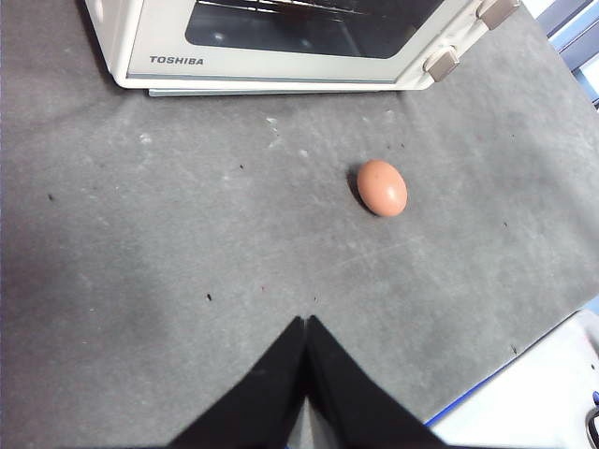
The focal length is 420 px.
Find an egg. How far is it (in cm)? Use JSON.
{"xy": [383, 187], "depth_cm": 41.0}
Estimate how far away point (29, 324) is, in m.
0.25
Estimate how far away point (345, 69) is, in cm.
42.8
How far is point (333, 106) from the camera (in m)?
0.47
